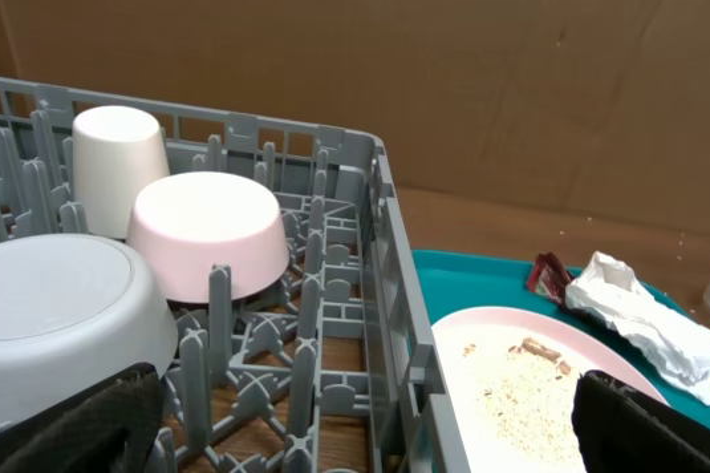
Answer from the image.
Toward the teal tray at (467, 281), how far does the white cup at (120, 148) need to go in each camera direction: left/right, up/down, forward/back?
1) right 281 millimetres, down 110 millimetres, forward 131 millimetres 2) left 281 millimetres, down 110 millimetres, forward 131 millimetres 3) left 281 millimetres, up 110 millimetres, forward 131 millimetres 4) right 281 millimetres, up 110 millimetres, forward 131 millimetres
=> 1
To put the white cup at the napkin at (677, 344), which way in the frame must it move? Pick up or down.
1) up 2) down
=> 2
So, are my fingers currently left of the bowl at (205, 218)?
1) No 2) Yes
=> 1
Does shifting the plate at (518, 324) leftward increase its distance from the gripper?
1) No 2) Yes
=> 1
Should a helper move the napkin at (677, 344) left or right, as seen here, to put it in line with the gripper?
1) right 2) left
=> 2
